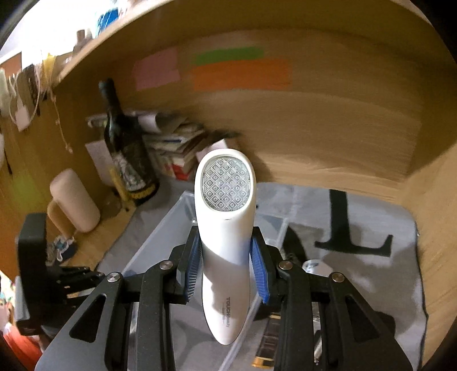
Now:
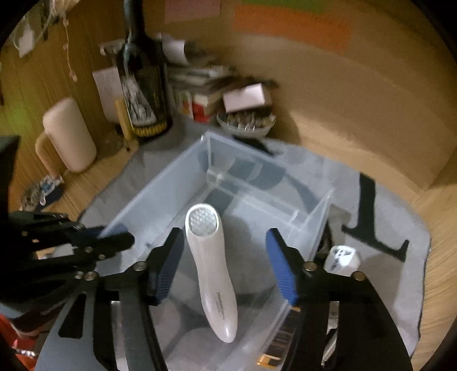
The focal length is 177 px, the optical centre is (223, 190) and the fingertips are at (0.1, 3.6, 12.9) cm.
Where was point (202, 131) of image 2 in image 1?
[184, 188]
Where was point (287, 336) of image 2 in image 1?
[273, 340]
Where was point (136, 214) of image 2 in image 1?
[141, 262]
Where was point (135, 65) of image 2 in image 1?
[120, 144]
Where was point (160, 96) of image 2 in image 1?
[145, 164]
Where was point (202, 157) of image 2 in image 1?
[187, 210]
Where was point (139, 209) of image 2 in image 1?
[144, 257]
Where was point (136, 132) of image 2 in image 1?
[131, 196]
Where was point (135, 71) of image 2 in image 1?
[121, 148]
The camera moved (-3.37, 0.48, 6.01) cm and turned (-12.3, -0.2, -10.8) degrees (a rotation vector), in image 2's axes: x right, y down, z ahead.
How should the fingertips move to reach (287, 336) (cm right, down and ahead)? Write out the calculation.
Same point in image 1: (273, 340)
Lens distortion: too large to triangulate
Estimated depth ≈ 12.5 cm
Right of the camera ≈ 6.5 cm
Down from the camera ≈ 14.9 cm
Offset = (right, down, depth) - fingertips = (6.5, 14.9, 12.5) - (0.1, 3.6, 12.9) = (6.4, 11.3, -0.4) cm
Between the fingers? no
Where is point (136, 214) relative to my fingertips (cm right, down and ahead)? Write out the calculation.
Same point in image 1: (141, 262)
Lens distortion: too large to triangulate
Estimated depth ≈ 15.6 cm
Right of the camera ≈ -8.5 cm
Down from the camera ≈ 2.4 cm
Offset = (right, down, depth) - fingertips = (-8.5, 2.4, 15.6) - (0.1, 3.6, 12.9) = (-8.6, -1.2, 2.7) cm
Between the fingers? no
